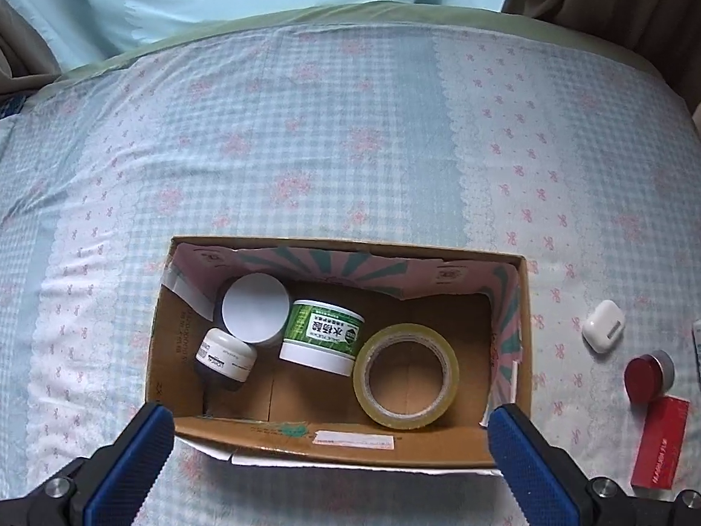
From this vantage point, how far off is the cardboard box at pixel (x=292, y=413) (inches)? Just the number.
14.3
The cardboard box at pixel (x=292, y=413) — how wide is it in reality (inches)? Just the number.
6.9
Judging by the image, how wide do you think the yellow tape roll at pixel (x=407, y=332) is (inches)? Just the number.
3.8
